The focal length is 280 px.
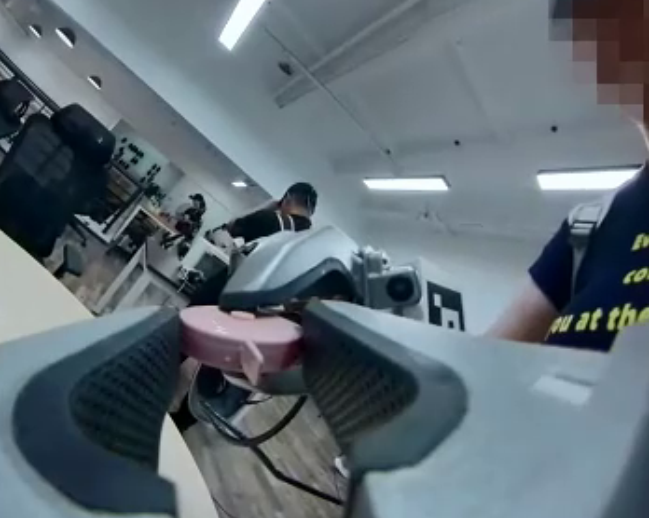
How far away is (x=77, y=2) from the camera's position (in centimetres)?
176.6

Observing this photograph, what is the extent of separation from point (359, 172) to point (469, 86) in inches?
91.69

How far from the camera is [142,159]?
12.147 ft

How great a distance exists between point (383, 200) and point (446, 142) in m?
1.961

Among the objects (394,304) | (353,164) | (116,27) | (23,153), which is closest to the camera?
(394,304)

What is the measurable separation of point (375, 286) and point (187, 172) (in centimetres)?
465.1

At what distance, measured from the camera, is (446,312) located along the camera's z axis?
0.746 feet

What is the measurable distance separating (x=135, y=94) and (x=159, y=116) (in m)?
0.553

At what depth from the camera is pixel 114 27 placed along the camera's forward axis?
223.2 centimetres

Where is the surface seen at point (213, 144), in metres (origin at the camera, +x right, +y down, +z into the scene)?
(-1.584, -1.640, 3.639)

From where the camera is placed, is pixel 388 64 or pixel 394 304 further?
pixel 388 64

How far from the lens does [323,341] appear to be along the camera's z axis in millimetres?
96

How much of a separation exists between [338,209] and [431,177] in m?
2.423

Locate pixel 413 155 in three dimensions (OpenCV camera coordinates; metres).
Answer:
(1.236, -1.311, 3.682)

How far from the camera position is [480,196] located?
366.0 cm

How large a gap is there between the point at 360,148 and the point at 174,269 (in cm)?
344.7

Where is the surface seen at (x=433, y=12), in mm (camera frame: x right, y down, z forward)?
(1070, -1918, 1799)

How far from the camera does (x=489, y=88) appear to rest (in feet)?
7.399

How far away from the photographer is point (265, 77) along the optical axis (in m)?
3.610

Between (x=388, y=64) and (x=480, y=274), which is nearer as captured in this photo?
(x=388, y=64)

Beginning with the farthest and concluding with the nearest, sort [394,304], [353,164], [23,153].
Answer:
1. [353,164]
2. [23,153]
3. [394,304]

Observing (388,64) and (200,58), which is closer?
(388,64)

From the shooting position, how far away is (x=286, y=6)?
2.345 m
